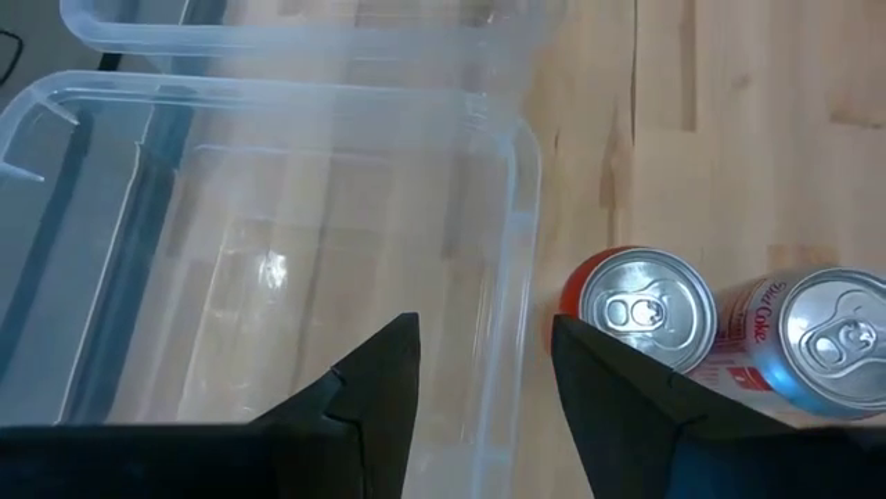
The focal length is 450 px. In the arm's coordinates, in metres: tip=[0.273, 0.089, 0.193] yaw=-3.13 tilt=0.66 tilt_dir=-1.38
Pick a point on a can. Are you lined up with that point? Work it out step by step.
Can: pixel (634, 291)
Spot straight below the gripper: (496, 351)
Gap right in the picture ≈ 0.056 m
Gap up in the picture ≈ 0.025 m
Picture right, in the arm's axes = (cos(yaw), sin(yaw)) = (cos(-3.13), sin(-3.13)) = (-1.000, -0.012)
Picture up, in the arm's axes = (-sin(yaw), cos(yaw)) = (0.012, -1.000)
Move = gap right * picture right + gap up * picture up = 0.056 * (-1.000, -0.012) + 0.025 * (0.012, -1.000) = (-0.056, -0.026) m
Target = tip + move = (0.273, 0.089) + (-0.056, -0.026) = (0.217, 0.063) m
Distance to move = sqrt((-0.056)^2 + (-0.026)^2) = 0.062 m
Lined up (within 0.02 m)? 0.062 >= 0.02, so no
